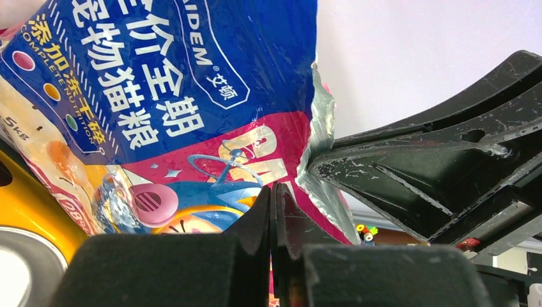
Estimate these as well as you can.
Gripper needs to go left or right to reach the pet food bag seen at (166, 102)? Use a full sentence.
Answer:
Compared with the jaws, the pet food bag is off to the left.
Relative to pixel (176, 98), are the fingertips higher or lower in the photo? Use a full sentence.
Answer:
The fingertips are lower in the photo.
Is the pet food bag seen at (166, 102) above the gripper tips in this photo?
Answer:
Yes.
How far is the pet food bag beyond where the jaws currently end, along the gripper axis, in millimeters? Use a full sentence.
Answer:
In the pointing direction, the distance still to close between the jaws and the pet food bag is 34mm.
